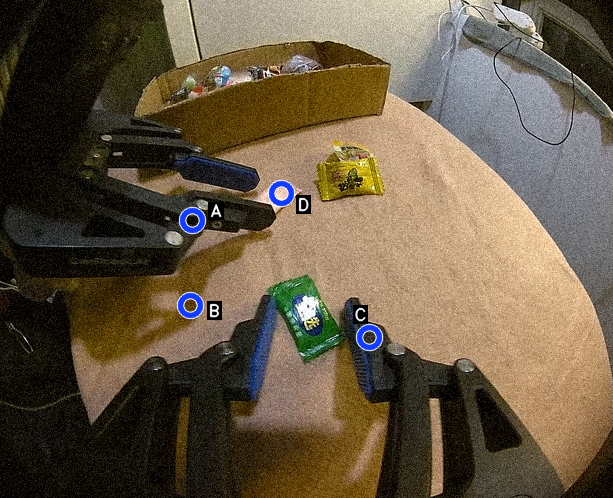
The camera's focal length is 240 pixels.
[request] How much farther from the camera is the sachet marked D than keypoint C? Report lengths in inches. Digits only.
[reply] 3.2
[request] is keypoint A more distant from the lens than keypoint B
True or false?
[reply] false
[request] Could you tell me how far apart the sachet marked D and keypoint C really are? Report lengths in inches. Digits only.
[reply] 4.6
